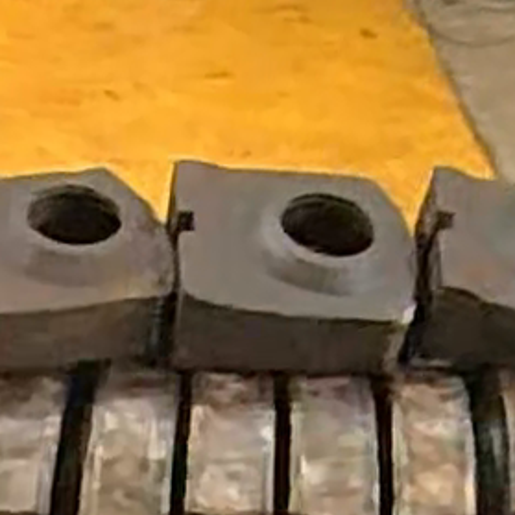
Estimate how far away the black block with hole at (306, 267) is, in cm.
102.6
